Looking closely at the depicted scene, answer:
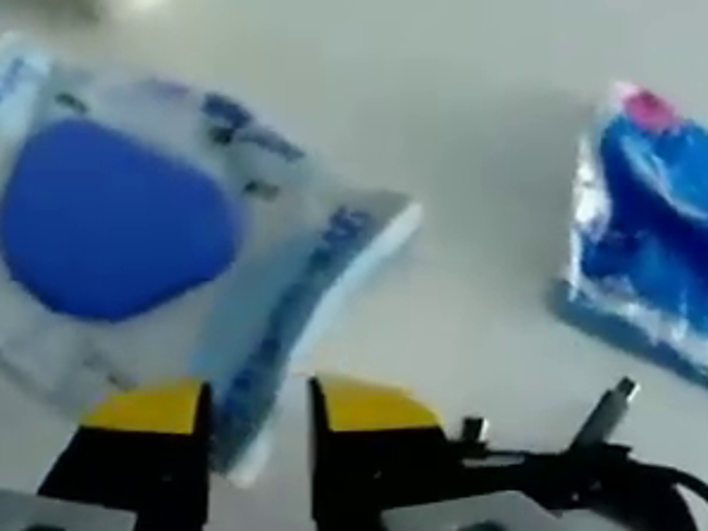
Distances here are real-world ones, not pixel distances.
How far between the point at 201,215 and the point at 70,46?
0.150 m

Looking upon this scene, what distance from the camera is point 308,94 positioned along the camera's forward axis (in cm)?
20.2

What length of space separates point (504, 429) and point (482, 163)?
9.7cm

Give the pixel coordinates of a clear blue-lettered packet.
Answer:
[148,239]

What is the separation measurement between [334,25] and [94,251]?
15.3 cm

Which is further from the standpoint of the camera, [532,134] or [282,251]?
[532,134]

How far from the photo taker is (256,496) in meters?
0.135

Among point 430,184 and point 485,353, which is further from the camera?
point 430,184

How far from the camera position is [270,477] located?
0.452 feet

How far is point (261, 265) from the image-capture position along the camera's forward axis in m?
0.162

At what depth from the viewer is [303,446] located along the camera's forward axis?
0.142 meters

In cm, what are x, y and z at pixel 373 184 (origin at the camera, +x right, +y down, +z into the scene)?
(0.7, -2.9, 18.0)

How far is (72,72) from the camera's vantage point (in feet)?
0.654

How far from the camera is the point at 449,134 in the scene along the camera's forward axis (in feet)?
0.632

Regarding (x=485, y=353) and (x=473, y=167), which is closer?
(x=485, y=353)

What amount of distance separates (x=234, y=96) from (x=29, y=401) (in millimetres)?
148

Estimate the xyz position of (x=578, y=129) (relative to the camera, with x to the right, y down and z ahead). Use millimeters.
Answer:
(96, -51, 193)

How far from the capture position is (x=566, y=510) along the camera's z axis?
0.131 meters
